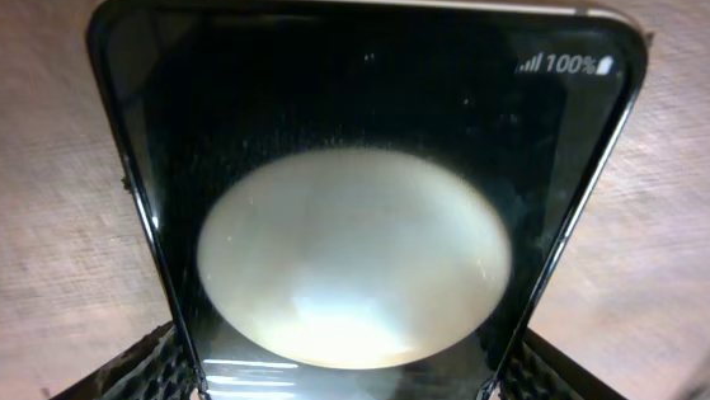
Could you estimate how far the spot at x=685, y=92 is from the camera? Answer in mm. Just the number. 104
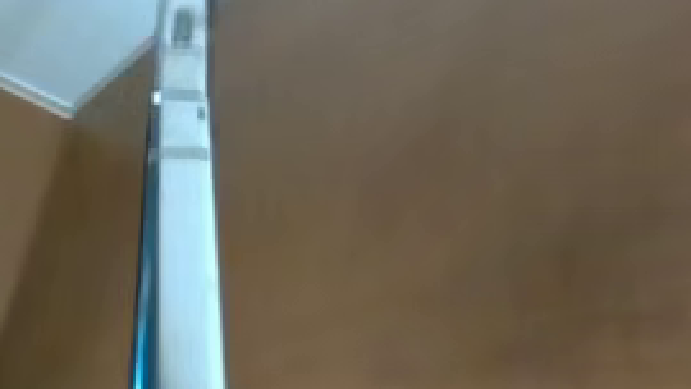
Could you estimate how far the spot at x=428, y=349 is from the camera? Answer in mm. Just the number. 381
